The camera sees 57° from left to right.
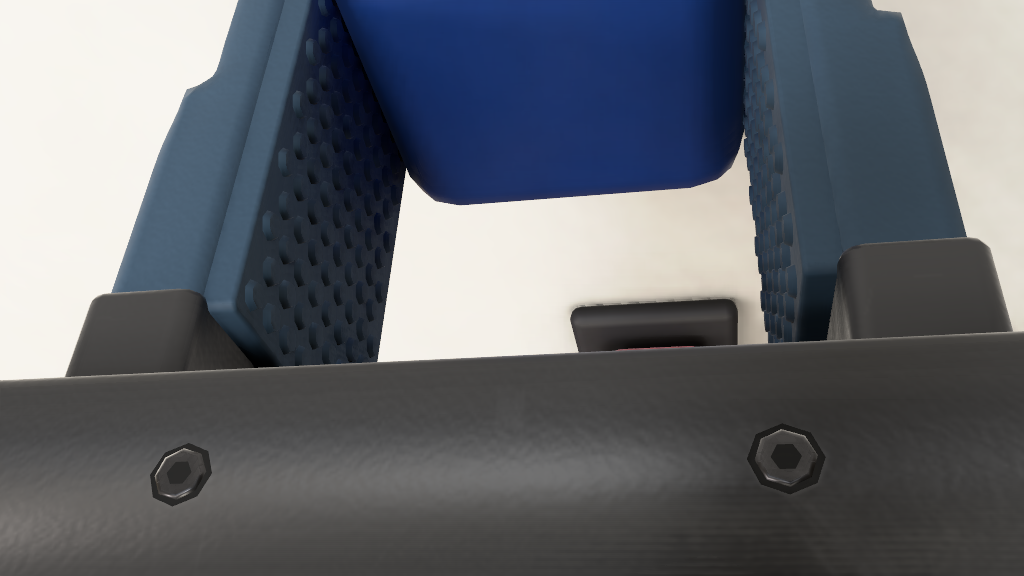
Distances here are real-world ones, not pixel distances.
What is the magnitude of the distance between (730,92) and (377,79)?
0.05 metres

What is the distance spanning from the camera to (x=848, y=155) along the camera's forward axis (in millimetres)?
83

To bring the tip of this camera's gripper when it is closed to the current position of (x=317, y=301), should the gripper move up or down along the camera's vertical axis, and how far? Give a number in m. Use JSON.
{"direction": "down", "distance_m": 0.034}

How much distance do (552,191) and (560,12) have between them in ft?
0.11

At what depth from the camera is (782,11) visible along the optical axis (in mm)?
95

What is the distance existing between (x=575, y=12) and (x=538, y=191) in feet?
0.11

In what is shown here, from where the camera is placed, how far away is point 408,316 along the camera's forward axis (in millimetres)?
397

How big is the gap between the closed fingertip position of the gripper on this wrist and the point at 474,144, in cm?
1.7

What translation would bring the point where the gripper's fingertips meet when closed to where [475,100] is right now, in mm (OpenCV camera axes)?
(-10, 9, -5)

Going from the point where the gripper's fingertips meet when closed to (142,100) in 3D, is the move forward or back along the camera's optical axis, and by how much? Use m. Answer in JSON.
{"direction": "forward", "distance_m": 0.171}

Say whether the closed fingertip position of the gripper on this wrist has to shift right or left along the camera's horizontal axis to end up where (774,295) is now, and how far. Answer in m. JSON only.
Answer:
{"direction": "right", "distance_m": 0.023}

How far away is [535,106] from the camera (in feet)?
0.40

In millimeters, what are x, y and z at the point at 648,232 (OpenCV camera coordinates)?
(49, -20, 340)

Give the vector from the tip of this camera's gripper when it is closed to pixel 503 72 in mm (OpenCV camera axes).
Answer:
(-6, 6, -9)

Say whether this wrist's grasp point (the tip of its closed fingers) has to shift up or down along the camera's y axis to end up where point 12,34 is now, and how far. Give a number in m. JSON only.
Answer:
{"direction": "up", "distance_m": 0.041}

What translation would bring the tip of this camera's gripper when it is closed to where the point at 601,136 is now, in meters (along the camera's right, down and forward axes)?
(0.006, 0.012, 0.000)

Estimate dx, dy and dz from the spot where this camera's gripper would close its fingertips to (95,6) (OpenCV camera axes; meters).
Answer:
(-0.122, -0.046, 0.140)

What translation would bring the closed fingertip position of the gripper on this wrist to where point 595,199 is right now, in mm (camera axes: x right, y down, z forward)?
(23, 2, 199)

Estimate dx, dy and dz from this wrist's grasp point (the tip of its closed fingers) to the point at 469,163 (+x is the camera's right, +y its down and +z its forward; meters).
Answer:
(-0.011, 0.015, 0.006)

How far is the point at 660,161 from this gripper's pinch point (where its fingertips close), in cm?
2.2
